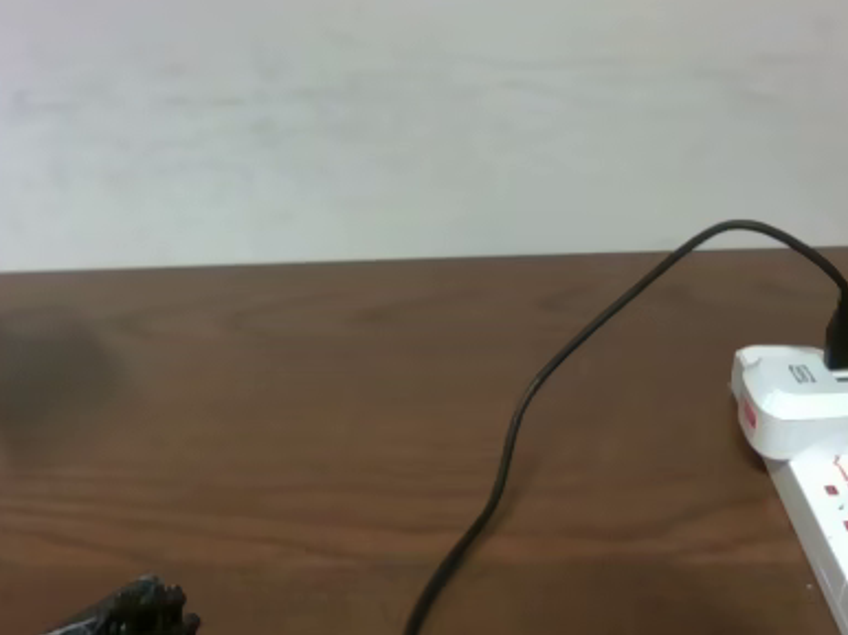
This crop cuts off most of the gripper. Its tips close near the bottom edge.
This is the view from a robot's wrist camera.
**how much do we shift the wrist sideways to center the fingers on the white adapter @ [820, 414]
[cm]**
14.0 centimetres to the right

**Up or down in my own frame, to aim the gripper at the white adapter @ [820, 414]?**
down

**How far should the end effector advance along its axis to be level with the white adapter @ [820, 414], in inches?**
~8.4 inches

